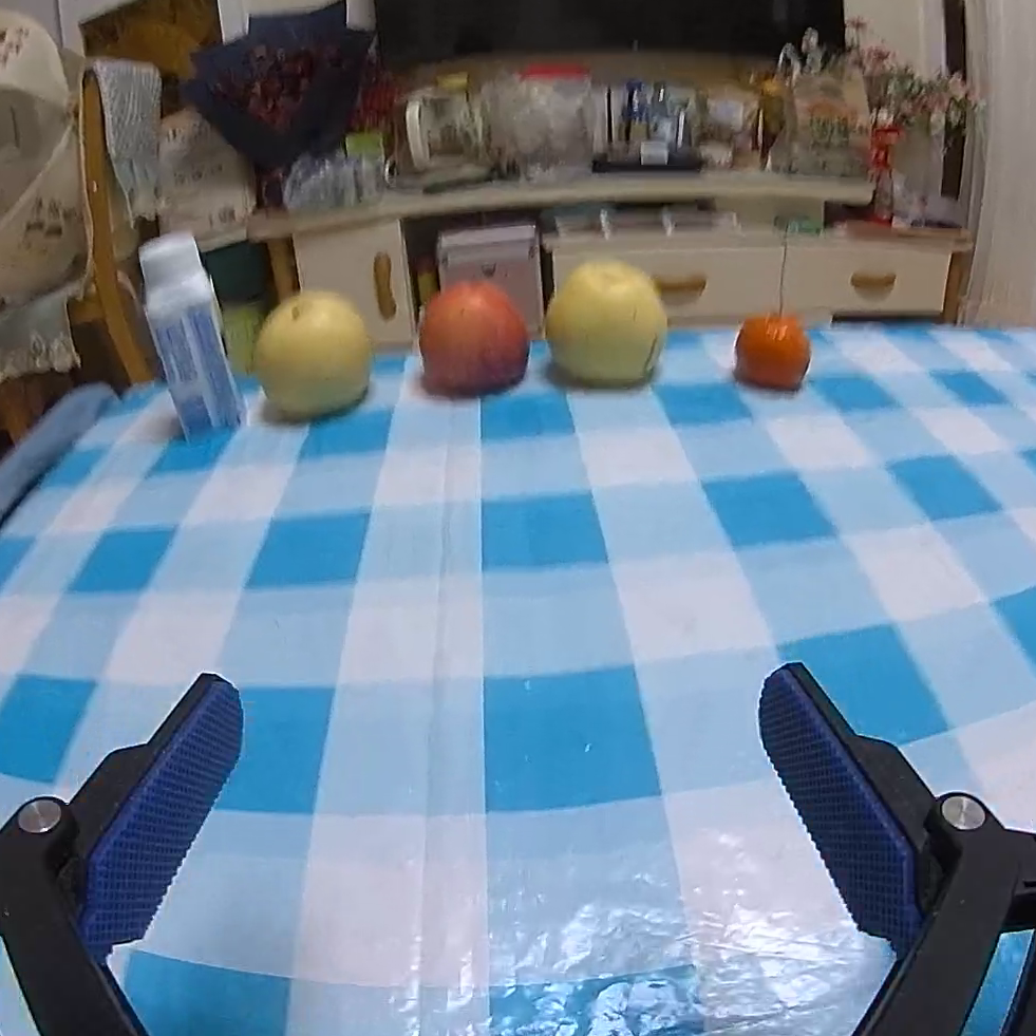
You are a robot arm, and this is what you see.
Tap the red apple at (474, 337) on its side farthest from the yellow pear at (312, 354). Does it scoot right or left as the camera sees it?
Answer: left
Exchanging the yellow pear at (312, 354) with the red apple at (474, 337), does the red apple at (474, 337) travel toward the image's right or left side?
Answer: left
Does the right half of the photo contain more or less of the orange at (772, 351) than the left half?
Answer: more
